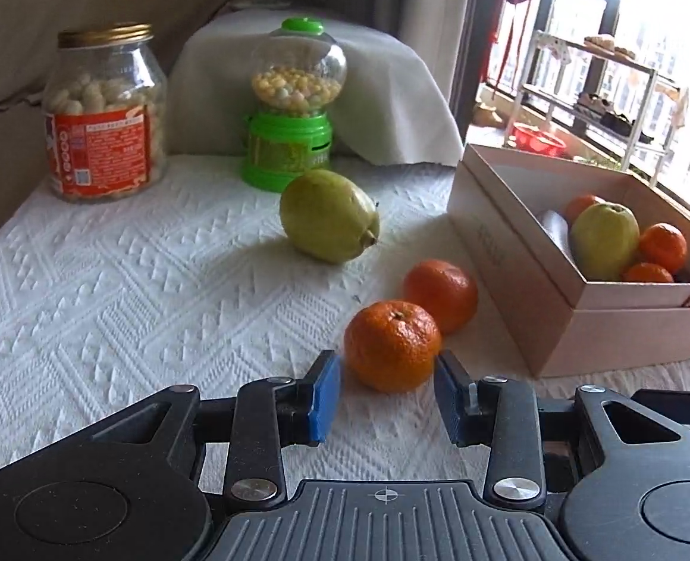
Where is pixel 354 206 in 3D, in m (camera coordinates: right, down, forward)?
(0.006, -0.047, 0.280)

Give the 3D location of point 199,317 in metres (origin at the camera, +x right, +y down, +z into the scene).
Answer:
(-0.084, 0.022, 0.247)

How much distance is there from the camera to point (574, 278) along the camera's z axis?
0.677 ft

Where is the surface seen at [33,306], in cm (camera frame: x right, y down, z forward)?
(-19.5, 1.9, 22.7)

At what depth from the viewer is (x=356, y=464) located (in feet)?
0.606

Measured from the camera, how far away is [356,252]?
291 millimetres

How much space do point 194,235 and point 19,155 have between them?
492 mm

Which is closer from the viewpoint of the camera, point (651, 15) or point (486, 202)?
point (486, 202)

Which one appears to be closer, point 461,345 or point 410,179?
point 461,345

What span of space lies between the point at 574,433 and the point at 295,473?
12.6cm

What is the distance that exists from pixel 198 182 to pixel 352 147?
0.504 ft

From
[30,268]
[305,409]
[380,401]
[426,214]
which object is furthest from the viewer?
[426,214]

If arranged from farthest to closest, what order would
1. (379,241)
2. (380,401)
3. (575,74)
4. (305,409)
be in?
(575,74) → (379,241) → (380,401) → (305,409)

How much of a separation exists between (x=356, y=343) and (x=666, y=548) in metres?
0.172

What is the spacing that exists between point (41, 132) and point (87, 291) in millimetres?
581

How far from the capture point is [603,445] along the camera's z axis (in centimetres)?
6.6

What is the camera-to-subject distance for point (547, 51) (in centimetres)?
226.4

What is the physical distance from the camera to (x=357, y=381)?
0.737 ft

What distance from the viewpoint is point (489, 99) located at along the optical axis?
312.9 centimetres

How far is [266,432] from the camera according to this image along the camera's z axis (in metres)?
0.081

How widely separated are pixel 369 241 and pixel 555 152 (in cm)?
245.6

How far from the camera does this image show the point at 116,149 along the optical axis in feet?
1.039

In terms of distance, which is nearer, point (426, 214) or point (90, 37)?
point (90, 37)
